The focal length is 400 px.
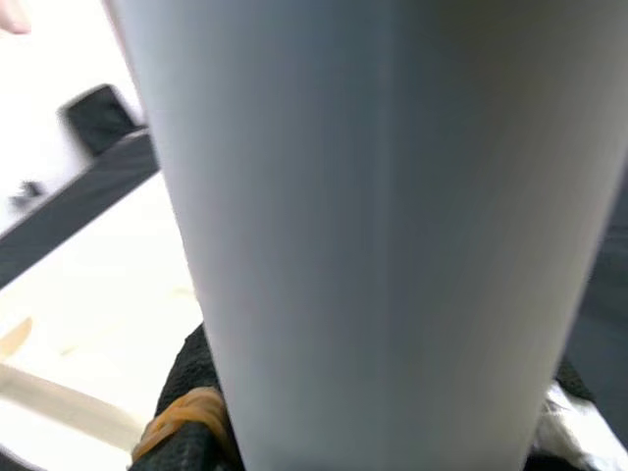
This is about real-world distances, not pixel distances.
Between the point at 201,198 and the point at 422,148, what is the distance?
27 mm

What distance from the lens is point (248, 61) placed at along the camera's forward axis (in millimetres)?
40

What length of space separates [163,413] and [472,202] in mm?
57

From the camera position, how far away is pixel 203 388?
0.066m

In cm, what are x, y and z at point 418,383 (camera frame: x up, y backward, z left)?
(-2.1, -5.5, -1.4)

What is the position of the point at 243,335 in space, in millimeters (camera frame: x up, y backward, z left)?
(-15, -56, 10)

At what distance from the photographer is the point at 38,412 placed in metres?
0.224

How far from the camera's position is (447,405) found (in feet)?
0.190

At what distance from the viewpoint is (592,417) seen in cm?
6.2

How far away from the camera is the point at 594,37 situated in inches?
1.56

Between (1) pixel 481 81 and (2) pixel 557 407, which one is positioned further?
(2) pixel 557 407

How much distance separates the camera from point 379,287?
4.7 centimetres

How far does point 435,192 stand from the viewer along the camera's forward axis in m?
0.044

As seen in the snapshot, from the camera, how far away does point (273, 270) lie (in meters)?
0.048

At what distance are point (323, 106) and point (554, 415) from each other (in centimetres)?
6.0

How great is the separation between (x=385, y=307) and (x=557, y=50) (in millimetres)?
33

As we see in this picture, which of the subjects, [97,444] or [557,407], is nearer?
[557,407]

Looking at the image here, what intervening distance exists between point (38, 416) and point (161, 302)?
0.093 metres

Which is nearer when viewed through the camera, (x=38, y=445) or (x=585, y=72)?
(x=585, y=72)

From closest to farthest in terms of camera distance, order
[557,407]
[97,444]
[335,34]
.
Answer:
[335,34], [557,407], [97,444]

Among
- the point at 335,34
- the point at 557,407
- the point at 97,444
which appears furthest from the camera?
the point at 97,444

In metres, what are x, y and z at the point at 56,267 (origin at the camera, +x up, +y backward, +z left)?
(-0.029, -0.319, 0.207)

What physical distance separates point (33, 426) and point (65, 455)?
0.103ft
